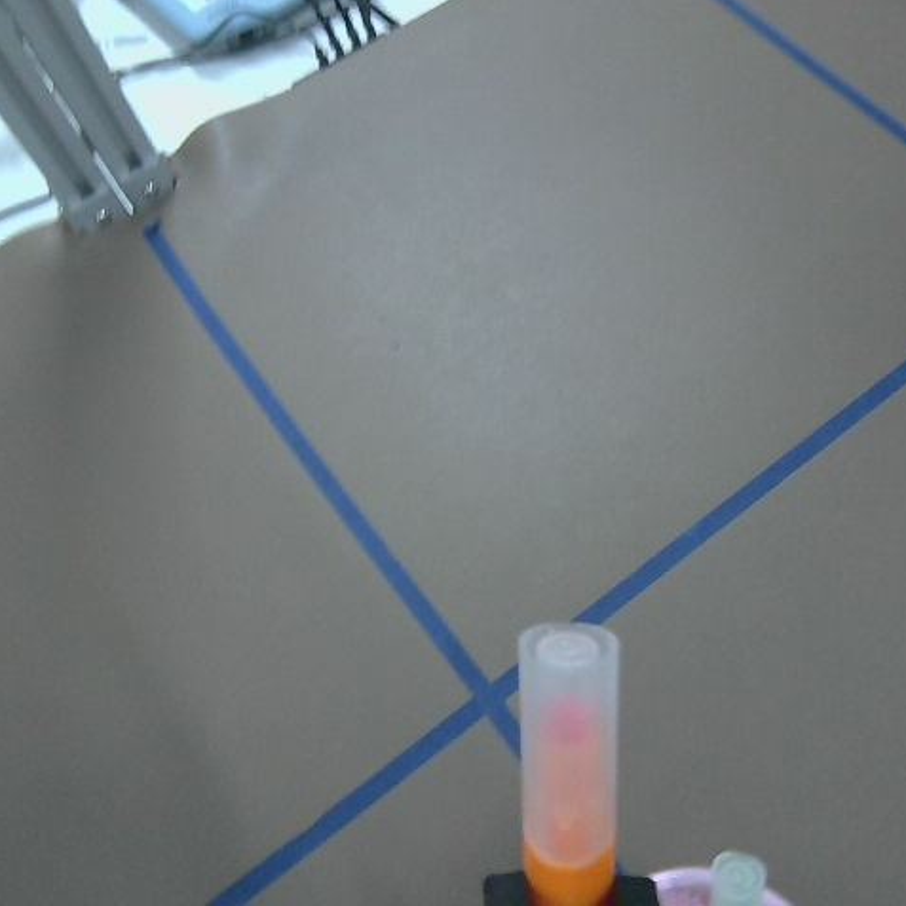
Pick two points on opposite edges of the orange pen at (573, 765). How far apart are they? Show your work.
Actual span ≈ 2.1 cm
Edge pixels: (523, 765), (616, 765)
Span in pixels = 616 − 523 = 93 px
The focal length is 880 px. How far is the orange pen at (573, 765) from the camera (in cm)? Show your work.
Distance from the camera = focal length × actual span / span in pixels = 880 × 2.1 / 93 = 19.9 cm
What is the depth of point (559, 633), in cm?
19.5
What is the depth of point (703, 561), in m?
0.429
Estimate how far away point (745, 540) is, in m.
0.432
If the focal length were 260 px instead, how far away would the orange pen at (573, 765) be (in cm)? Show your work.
Distance from the camera = focal length × actual span / span in pixels = 260 × 2.1 / 93 = 5.9 cm
